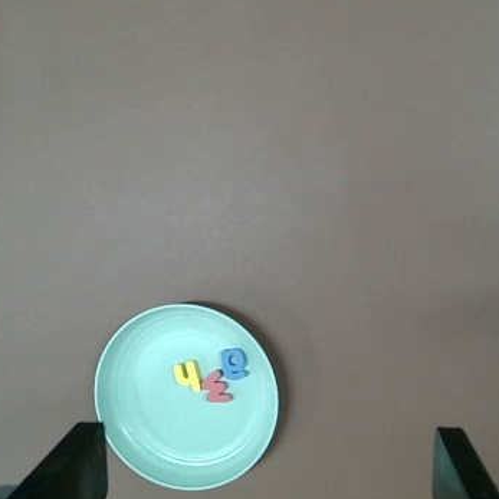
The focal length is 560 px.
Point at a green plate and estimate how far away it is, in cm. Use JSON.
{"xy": [184, 440], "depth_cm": 60.5}
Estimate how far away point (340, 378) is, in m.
0.59
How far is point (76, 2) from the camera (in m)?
0.60
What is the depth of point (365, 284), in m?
0.58
